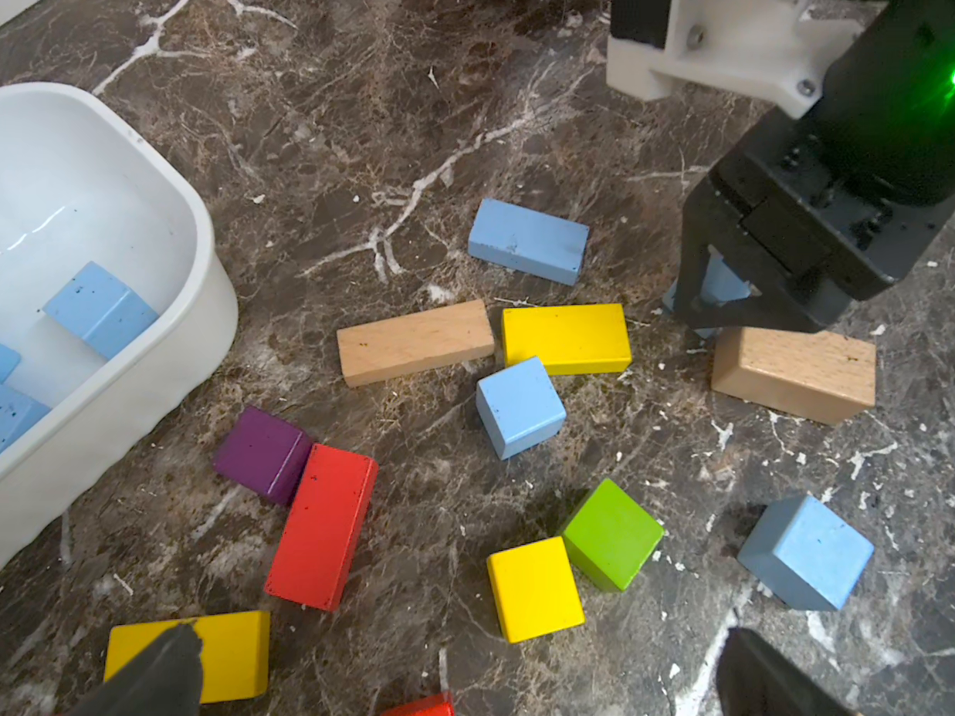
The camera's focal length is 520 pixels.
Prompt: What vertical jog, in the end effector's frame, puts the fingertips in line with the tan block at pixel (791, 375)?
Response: 2.2 cm down.

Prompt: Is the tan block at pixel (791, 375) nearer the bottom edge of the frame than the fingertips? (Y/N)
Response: N.

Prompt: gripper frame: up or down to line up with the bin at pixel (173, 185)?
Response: Up.

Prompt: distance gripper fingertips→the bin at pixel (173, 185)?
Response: Roughly 21.7 cm.

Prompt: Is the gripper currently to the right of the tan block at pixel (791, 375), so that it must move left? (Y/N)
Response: N.

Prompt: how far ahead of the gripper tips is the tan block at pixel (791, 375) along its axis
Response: Roughly 14.0 cm.

